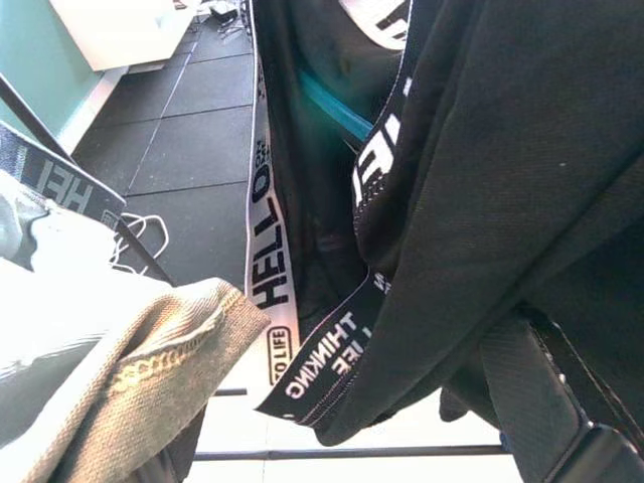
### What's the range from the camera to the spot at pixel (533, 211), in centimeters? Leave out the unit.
7.1

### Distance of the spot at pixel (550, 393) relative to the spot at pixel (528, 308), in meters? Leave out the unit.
0.016

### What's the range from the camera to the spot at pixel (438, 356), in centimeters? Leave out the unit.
8.9

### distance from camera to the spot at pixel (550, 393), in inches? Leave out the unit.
2.7

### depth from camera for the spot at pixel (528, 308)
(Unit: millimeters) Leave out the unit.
78

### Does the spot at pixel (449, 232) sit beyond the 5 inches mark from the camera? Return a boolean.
False

